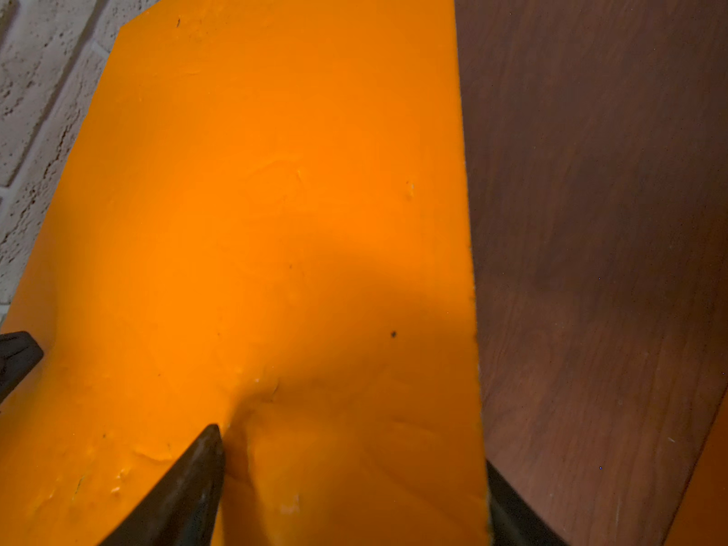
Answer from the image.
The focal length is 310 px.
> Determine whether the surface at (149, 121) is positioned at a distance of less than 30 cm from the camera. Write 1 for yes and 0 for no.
1
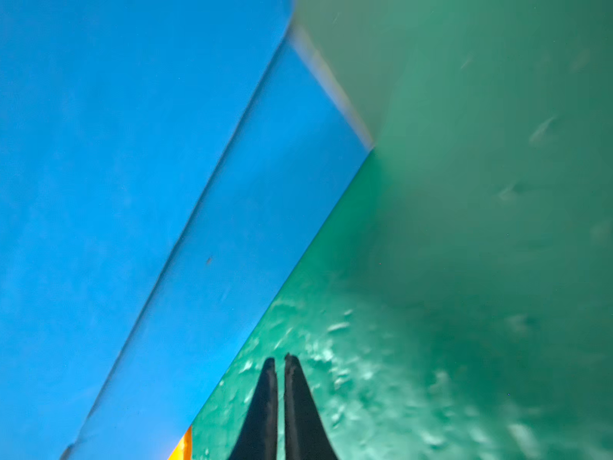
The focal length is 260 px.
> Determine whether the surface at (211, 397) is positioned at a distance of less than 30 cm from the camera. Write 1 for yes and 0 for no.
1
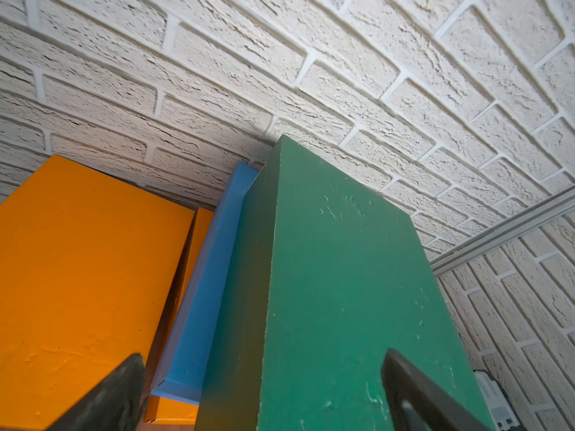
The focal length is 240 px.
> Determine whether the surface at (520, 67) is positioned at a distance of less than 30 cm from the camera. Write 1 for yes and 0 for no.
0
